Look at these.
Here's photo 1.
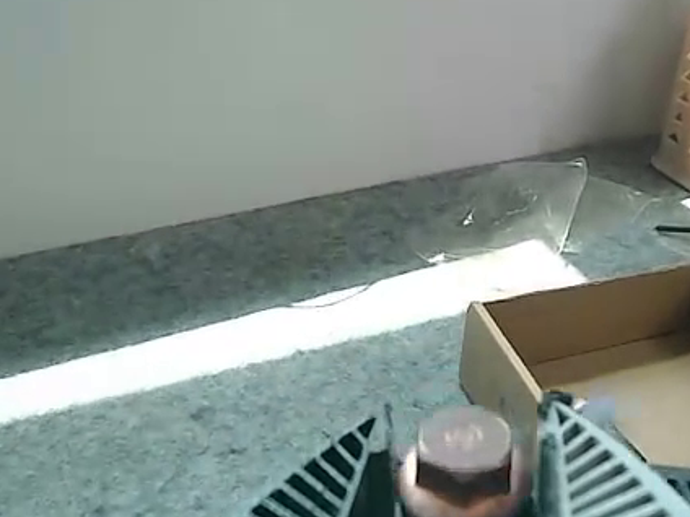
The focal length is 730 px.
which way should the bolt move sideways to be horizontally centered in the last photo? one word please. Left.
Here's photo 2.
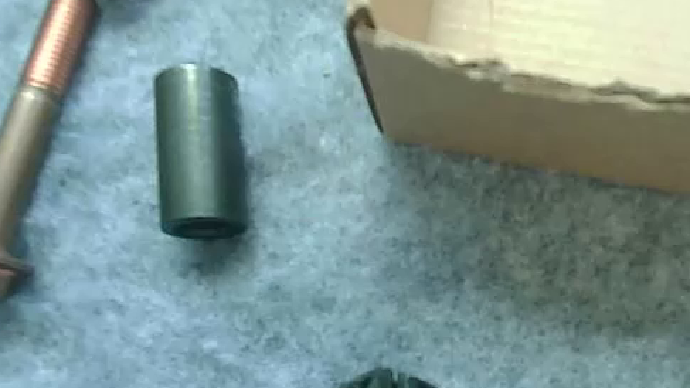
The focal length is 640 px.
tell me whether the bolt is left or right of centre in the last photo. Left.
